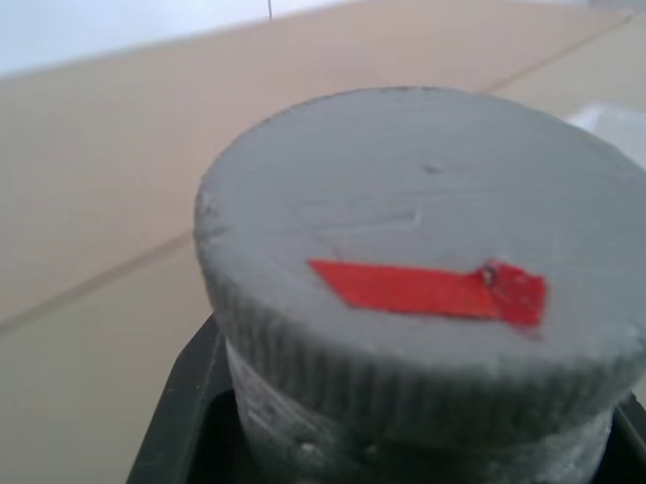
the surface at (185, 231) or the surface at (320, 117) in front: The surface at (320, 117).
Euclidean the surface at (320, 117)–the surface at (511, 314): 38 mm.
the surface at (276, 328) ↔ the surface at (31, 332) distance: 186 mm.
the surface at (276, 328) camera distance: 50 mm.
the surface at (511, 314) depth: 47 mm.
